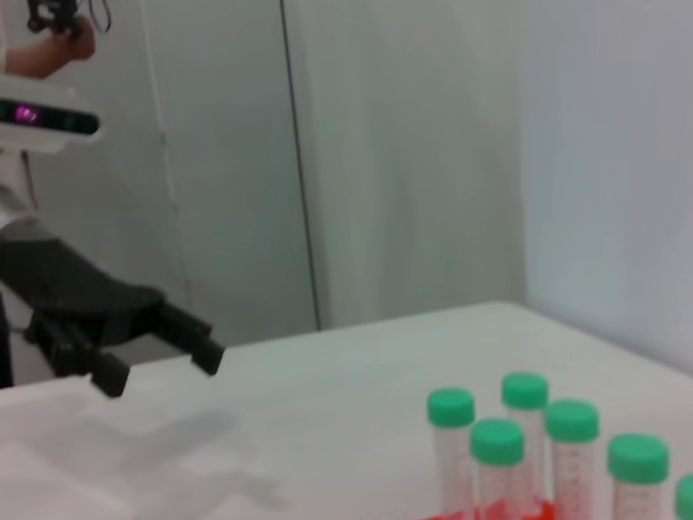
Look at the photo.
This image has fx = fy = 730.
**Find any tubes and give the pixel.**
(521, 443)

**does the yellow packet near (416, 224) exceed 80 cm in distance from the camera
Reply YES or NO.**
I don't see any yellow packet in this image.

